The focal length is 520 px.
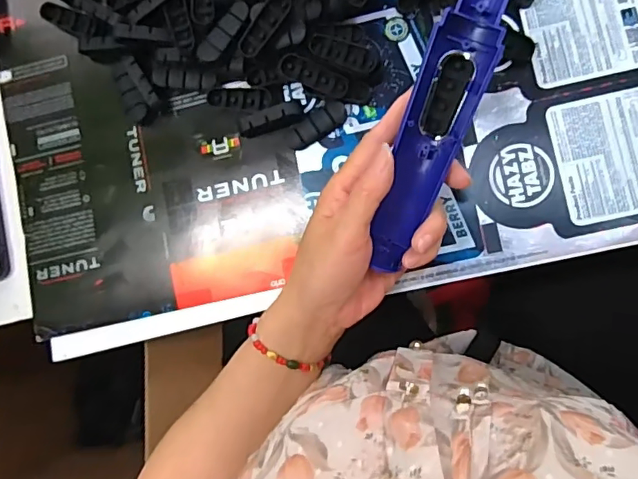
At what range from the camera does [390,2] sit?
365 millimetres

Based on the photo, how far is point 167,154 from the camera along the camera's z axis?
1.313 feet

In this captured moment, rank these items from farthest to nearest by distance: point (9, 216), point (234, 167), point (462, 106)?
1. point (9, 216)
2. point (234, 167)
3. point (462, 106)

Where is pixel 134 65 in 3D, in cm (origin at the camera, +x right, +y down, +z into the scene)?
(-13.1, -12.7, 39.1)

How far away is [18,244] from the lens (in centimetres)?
42.7

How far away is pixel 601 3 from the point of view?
33.6 cm

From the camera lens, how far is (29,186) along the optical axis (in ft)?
1.392

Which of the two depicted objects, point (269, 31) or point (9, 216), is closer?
point (269, 31)

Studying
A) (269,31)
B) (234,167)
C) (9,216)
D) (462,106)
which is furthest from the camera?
(9,216)

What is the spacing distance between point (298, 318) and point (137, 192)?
0.164m

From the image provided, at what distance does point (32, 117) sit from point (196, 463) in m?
0.283

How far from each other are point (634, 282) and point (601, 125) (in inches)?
13.49

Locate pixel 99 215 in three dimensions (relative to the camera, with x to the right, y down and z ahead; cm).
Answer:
(-16.1, -1.9, 41.1)

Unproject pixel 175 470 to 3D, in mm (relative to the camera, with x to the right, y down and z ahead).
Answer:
(-93, 152, 366)

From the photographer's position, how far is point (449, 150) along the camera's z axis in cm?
29.9

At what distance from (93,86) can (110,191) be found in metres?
0.080

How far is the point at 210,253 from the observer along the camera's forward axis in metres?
0.389

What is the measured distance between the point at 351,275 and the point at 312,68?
148 millimetres

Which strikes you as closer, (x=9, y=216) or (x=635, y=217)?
(x=635, y=217)

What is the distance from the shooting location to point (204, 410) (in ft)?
1.193

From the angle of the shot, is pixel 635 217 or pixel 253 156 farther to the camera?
pixel 253 156

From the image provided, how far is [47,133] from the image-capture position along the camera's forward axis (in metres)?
0.421

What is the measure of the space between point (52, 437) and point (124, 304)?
78.0cm
